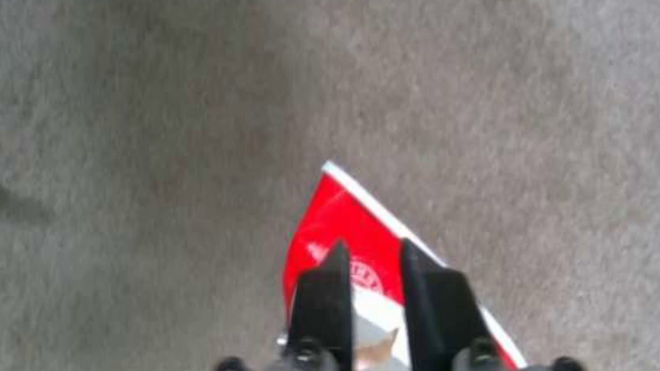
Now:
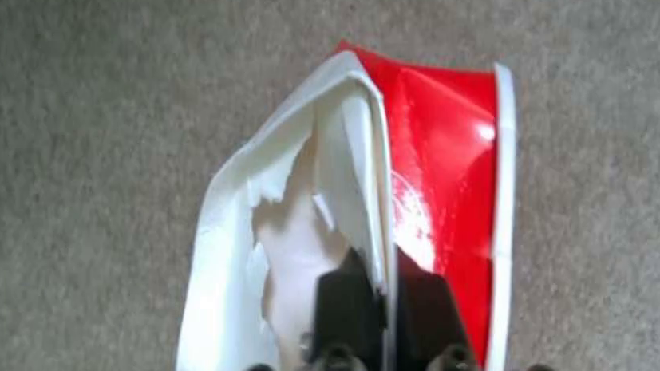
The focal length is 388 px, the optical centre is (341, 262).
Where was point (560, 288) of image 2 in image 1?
[522, 280]
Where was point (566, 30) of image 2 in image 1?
[505, 126]
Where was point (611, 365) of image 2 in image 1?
[563, 322]
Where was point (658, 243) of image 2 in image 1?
[584, 240]
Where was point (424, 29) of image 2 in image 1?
[419, 148]
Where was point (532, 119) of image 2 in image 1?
[490, 183]
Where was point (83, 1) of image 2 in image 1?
[239, 181]
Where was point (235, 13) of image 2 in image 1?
[315, 166]
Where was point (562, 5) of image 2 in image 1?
[500, 112]
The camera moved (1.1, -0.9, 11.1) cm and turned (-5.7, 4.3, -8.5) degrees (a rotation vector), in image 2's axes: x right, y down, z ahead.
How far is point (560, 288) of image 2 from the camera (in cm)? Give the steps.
In image 1: (522, 280)
Lens distortion: small
With the camera's turn undone = (522, 280) rotated by (5.7, -4.3, 8.5) degrees = (486, 265)
Parallax in x = 486 - 560 = -74 px
Pixels from centre = 486 - 341 = 145 px
Depth = (focal length × move right - pixels from centre × move ahead) / parallax = (388 × 1.1 - 145 × 11.1) / (-74) = (426.8 - 1609.5) / (-74) = -1182.7 / (-74) = 16.0 cm
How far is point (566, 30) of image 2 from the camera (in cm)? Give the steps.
In image 1: (505, 126)
Lens distortion: small, but non-square pixels can throw off triangulation
Depth ≈ 16.6 cm
